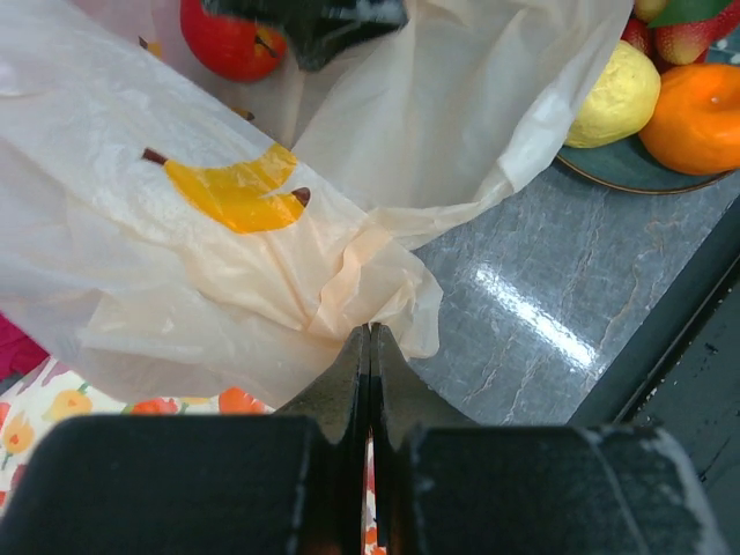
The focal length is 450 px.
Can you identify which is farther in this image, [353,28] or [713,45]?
[713,45]

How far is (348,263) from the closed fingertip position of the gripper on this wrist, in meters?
0.027

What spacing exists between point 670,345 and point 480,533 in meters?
0.392

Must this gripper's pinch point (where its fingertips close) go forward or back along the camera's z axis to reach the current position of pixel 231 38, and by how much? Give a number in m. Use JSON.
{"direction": "forward", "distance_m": 0.155}

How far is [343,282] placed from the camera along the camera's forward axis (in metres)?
0.156

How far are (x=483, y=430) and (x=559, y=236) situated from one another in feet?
1.165

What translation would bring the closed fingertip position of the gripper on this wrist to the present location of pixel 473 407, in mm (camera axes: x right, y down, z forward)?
(74, 78, 190)

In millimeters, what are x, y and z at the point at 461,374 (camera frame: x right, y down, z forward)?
(65, 72, 343)

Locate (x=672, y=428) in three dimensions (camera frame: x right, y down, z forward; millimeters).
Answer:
(220, 111, 333)

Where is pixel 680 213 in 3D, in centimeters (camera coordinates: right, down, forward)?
(24.4, -5.3, 36.0)

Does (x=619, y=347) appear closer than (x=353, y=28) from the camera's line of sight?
No

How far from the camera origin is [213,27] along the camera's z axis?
298mm

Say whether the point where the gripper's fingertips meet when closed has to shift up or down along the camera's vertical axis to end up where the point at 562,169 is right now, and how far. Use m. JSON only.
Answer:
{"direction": "up", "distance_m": 0.108}

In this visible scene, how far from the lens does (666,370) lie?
13.50 inches

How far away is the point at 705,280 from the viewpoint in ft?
1.172

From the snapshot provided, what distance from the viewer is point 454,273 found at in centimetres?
35.5

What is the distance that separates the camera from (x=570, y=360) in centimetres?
34.4

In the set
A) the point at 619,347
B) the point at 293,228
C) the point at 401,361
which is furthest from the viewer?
the point at 619,347

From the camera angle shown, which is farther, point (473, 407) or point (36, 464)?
point (473, 407)

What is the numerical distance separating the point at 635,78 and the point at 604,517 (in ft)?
1.091

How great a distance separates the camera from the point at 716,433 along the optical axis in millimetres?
330

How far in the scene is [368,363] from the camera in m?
0.113

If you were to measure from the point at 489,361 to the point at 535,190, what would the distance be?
0.142 meters

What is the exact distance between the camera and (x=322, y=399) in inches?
3.43

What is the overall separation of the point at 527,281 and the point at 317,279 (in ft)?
0.785

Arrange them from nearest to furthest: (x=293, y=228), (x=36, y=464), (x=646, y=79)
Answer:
(x=36, y=464) → (x=293, y=228) → (x=646, y=79)

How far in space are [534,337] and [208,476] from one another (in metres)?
0.344
